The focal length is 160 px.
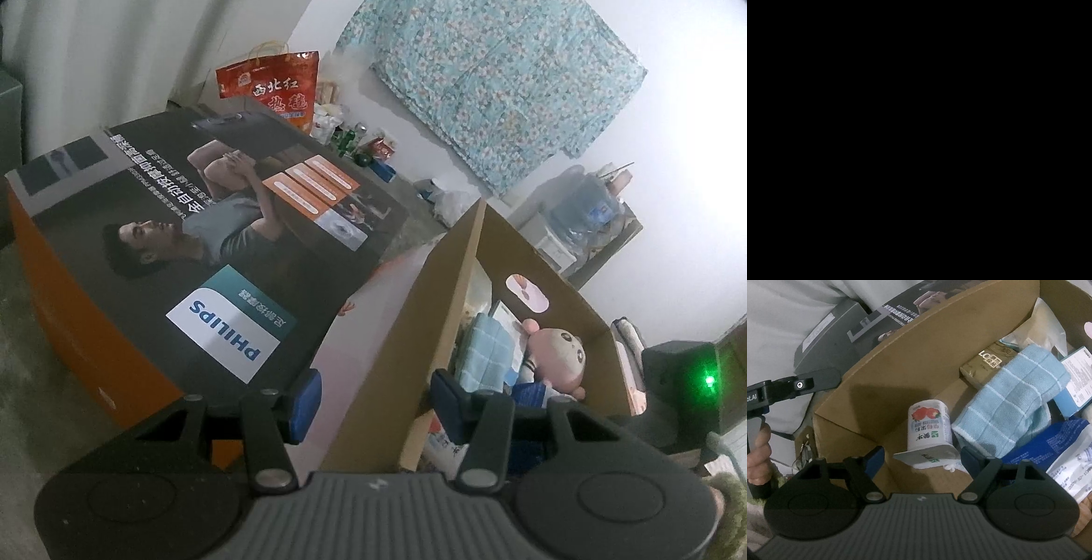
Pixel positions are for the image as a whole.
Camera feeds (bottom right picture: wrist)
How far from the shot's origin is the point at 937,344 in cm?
17.3

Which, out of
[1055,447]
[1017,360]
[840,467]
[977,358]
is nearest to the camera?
[840,467]

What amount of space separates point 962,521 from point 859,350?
1.583ft

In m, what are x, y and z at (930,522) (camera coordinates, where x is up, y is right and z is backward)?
(-0.037, 0.003, -0.044)

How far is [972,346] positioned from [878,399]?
0.15 m

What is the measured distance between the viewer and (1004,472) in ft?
0.25

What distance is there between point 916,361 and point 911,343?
0.086 feet

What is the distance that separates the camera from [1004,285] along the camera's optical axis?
0.447 ft

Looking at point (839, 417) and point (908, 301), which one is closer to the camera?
point (839, 417)

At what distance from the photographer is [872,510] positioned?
4.8cm

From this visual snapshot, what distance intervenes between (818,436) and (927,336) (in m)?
0.16

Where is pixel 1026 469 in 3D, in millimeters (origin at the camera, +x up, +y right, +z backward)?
(-35, 61, -73)

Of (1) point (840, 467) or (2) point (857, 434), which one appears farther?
(2) point (857, 434)

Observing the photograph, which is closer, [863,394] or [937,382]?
[863,394]

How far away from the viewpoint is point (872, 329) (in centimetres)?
44.7

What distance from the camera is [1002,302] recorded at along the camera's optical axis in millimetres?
159

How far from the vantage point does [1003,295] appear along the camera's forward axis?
0.491 ft

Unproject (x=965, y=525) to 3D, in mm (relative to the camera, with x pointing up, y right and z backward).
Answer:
(-38, 14, -41)

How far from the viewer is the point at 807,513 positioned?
0.124 feet

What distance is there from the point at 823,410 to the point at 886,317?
42.1cm

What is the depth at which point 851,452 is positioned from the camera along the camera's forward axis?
17.8cm

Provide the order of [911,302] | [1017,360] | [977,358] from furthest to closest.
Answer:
[911,302]
[977,358]
[1017,360]

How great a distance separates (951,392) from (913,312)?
0.32 meters
